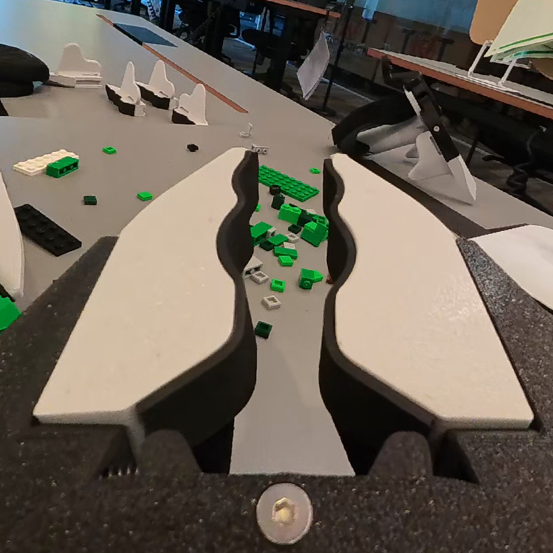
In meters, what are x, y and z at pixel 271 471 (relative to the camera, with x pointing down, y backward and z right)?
(0.069, -0.189, -0.002)

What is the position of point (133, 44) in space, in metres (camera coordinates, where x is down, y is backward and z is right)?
(-0.535, -0.991, -0.328)

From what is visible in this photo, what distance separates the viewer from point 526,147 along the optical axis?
1.569 m

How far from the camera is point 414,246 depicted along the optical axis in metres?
0.091

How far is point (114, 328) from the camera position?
0.078 m

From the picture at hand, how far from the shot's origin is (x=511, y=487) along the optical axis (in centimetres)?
6.0

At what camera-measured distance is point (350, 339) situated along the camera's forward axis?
0.076 metres

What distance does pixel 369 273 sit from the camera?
0.086 m

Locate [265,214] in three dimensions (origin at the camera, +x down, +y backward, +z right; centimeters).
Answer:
(-5.2, -36.2, -0.8)

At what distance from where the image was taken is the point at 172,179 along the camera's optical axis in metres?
0.377

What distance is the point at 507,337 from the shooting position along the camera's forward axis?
7.6cm

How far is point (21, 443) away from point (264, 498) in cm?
3.2

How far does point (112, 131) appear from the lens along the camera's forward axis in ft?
1.422
